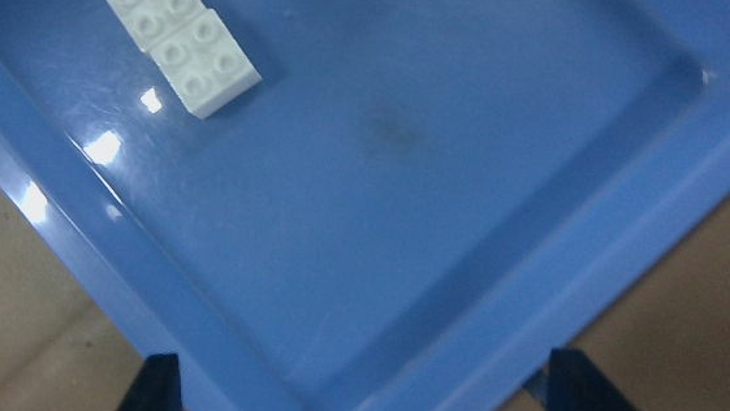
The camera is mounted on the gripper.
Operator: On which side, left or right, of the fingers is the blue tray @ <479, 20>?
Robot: Right.
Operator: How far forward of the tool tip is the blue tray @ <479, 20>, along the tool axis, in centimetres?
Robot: Around 10.7 cm.
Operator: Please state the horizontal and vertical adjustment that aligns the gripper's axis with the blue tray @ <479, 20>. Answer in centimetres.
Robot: Right by 5.7 cm, up by 10.0 cm.
